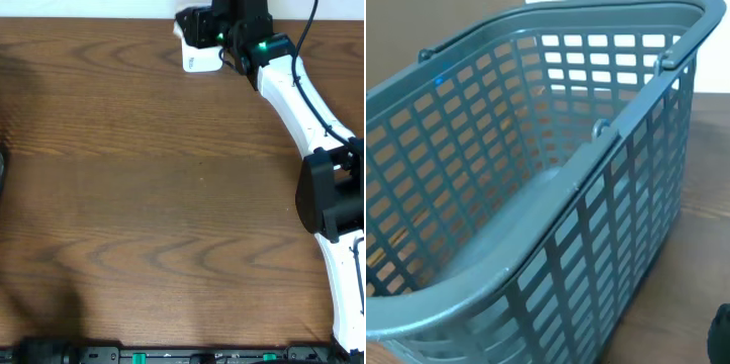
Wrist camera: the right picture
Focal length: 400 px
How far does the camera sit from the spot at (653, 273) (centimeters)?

48.7

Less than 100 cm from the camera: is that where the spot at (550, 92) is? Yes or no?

yes

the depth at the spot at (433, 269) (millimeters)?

522

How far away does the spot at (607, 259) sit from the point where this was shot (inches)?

12.6

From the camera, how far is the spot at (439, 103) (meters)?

0.490

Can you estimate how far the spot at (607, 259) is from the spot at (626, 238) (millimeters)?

38

